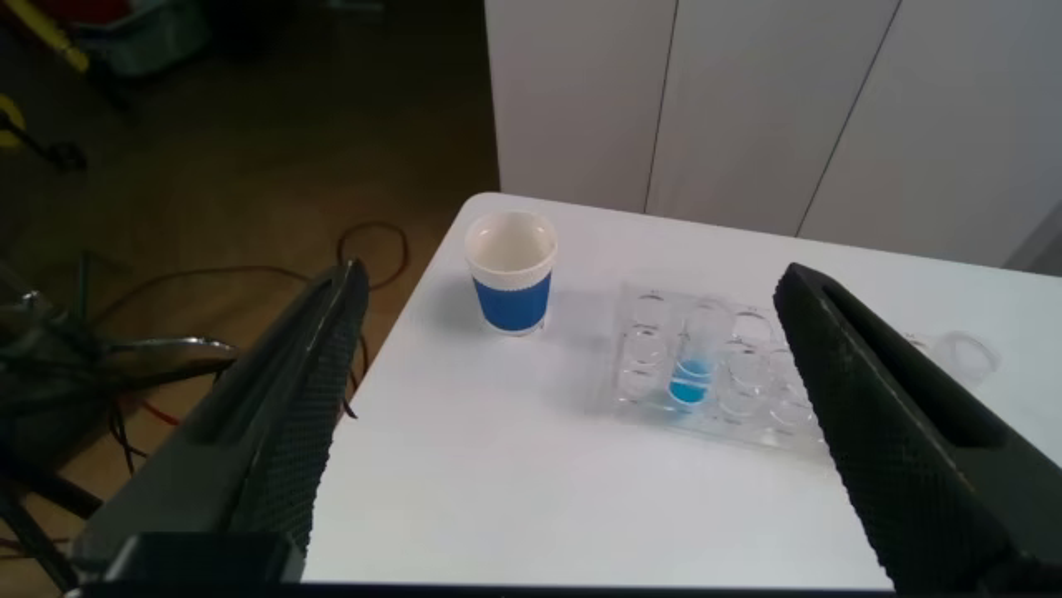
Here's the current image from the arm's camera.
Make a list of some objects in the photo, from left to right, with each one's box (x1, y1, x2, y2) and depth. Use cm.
- gray plastic bin: [75, 0, 209, 76], 265.0 cm
- blue and white paper cup: [465, 211, 558, 336], 45.2 cm
- clear round lid: [624, 326, 667, 367], 39.6 cm
- clear round lid: [631, 292, 669, 329], 41.6 cm
- test tube with blue liquid: [669, 299, 733, 407], 40.6 cm
- clear round lid: [725, 342, 773, 394], 38.0 cm
- clear round lid: [732, 309, 775, 346], 40.4 cm
- clear round lid: [929, 332, 1001, 385], 44.6 cm

